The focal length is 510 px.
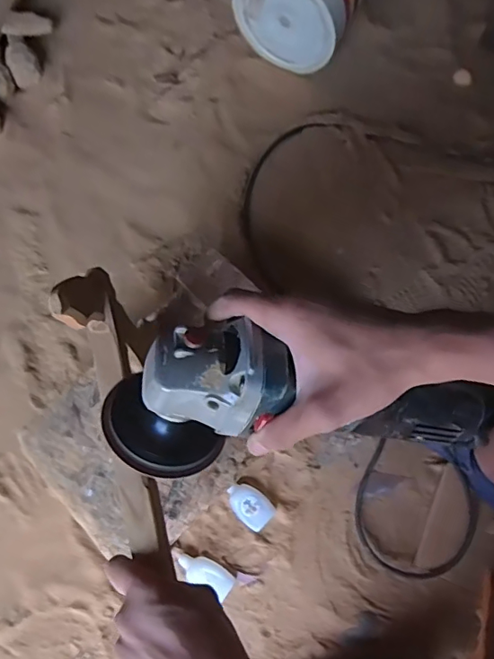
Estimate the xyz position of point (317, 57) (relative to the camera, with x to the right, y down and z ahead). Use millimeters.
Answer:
(114, -427, 885)

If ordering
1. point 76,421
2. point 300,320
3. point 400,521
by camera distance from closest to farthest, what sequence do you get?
point 300,320 < point 76,421 < point 400,521

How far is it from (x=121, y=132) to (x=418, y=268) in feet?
1.752

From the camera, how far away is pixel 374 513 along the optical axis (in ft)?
2.220

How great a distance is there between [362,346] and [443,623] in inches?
20.13

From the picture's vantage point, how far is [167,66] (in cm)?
93.9

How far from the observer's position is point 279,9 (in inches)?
33.55

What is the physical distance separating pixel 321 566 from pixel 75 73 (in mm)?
898

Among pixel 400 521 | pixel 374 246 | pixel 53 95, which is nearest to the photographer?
pixel 400 521

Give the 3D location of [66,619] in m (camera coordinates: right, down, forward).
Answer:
(-0.239, 0.383, 0.636)

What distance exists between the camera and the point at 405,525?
665mm

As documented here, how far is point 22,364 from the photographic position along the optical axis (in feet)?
2.475

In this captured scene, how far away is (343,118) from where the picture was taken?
896 millimetres

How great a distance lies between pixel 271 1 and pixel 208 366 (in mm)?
730

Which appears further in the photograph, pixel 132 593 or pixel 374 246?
pixel 374 246

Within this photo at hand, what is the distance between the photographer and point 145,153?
0.891m

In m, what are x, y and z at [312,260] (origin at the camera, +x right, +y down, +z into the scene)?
(0.101, -0.102, 0.810)

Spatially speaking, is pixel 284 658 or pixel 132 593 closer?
pixel 132 593

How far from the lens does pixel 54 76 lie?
0.951m

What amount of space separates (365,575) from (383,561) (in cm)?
3.3

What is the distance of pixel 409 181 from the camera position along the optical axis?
0.866 m

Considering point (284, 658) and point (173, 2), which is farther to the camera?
point (173, 2)

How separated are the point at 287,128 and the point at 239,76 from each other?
124 millimetres
